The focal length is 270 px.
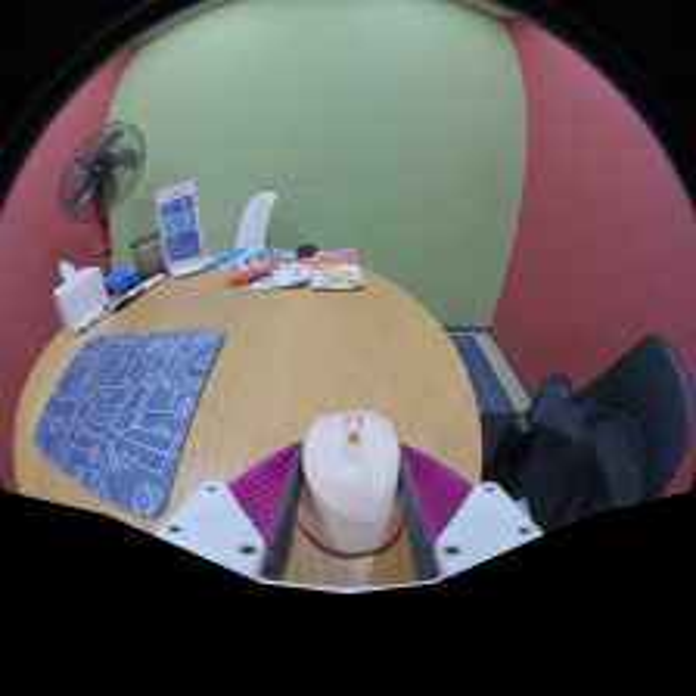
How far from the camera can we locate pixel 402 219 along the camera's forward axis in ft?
3.899

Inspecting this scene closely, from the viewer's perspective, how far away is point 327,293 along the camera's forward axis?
41.3cm

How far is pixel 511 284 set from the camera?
132.0 centimetres

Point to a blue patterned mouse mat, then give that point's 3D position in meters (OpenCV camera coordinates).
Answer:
(125, 414), at (-0.234, 0.071, 0.204)

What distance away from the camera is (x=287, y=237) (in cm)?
122.4

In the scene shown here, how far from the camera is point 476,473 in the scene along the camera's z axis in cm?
18.6

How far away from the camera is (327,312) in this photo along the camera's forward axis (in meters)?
0.371

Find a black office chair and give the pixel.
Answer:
[607,436]

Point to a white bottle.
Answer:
[79,296]

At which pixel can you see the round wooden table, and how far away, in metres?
(312, 358), 0.292 metres

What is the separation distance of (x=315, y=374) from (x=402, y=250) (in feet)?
3.871

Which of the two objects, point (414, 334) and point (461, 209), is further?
point (461, 209)

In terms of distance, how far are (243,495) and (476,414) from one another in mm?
219

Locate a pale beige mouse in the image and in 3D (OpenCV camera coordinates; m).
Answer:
[349,476], at (0.000, 0.060, 0.115)

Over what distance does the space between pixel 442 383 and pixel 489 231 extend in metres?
1.320

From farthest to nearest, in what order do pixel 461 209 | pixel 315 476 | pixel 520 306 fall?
1. pixel 520 306
2. pixel 461 209
3. pixel 315 476

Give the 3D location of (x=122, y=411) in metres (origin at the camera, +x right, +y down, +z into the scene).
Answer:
(-0.242, 0.069, 0.206)

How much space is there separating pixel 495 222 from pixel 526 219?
0.607ft

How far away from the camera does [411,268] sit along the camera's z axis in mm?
1357

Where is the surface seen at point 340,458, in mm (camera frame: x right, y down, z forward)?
(-4, 53, 123)

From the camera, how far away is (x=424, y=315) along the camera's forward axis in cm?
37.3

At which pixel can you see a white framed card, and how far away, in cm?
[184, 225], 43.4 cm

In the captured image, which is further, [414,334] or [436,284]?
[436,284]
